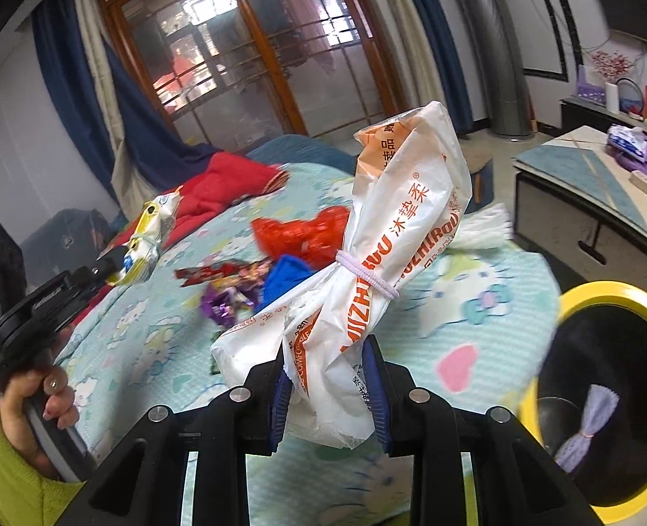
The range from the camera to pixel (256, 145) is 177 centimeters.
The range from the camera to the banded white-and-orange plastic bag @ (398, 249) is 11 centimeters.
In the depth comparison of pixel (481, 300) and pixel (446, 372), the closer one is pixel (446, 372).
The offset in depth of pixel (252, 104) relative to pixel (206, 273) is 129 centimeters.
Pixel (102, 267) lies at roughly 17 centimeters from the camera.
